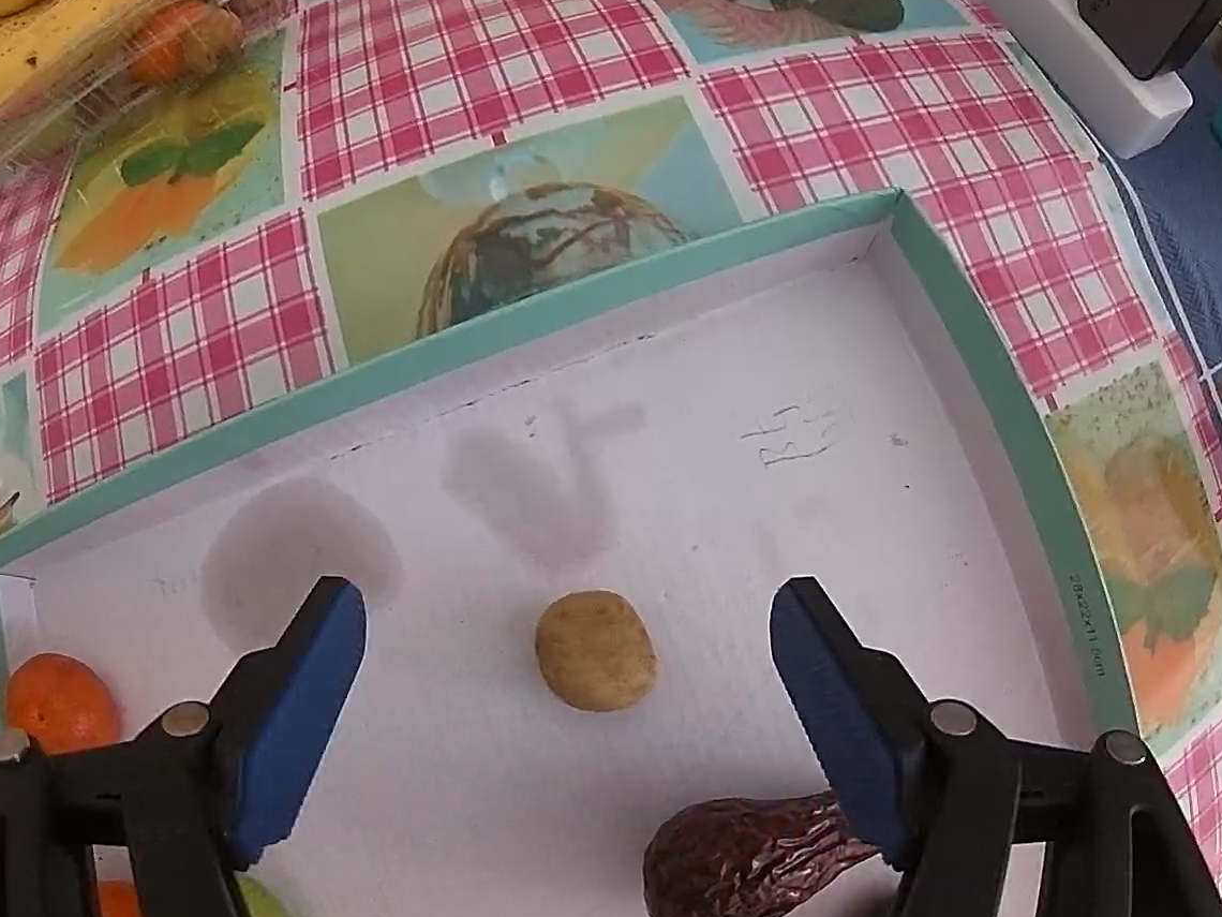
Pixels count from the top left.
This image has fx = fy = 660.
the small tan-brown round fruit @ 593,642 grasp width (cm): 2.3
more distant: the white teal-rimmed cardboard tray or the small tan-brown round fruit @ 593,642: white teal-rimmed cardboard tray
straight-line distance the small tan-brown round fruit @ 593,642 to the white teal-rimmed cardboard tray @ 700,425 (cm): 5.9
